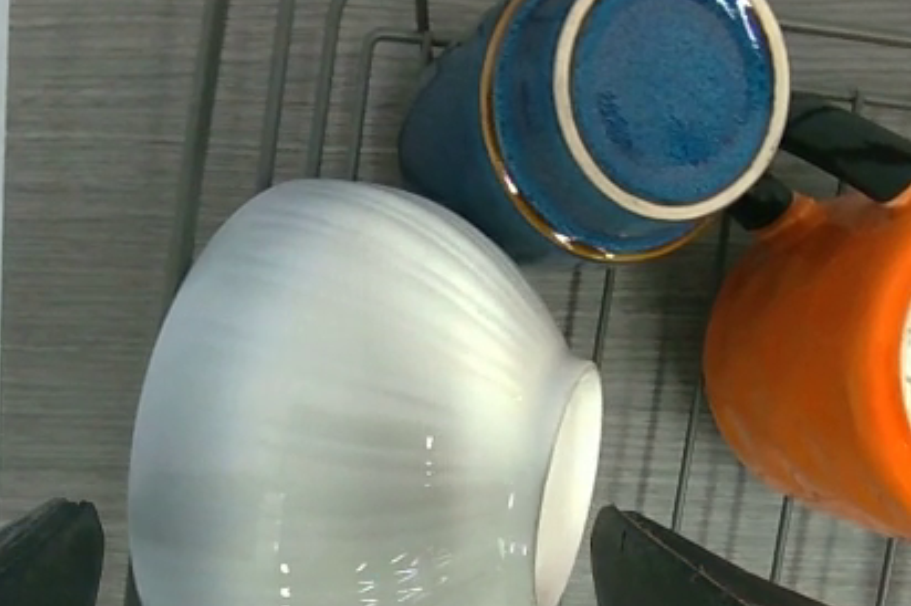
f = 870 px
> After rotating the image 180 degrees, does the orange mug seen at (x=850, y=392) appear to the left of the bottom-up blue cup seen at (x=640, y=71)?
Yes
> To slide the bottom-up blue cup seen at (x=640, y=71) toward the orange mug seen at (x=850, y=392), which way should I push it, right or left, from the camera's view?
Right
